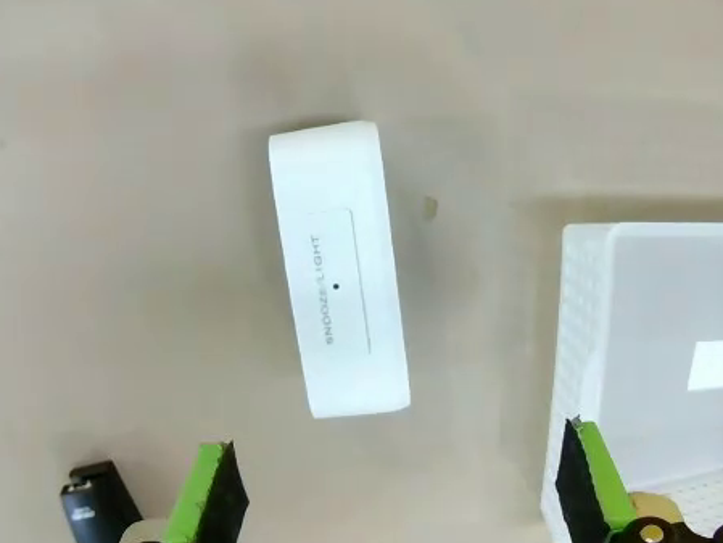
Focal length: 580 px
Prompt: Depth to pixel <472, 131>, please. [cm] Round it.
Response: 31 centimeters

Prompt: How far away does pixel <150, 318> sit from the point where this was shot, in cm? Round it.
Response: 32 centimeters

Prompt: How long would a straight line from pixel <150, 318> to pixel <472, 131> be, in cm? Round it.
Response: 21 centimeters

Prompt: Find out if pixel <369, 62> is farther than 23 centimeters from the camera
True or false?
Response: true

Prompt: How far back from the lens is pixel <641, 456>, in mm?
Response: 364 millimeters

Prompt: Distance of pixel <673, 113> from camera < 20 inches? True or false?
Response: true

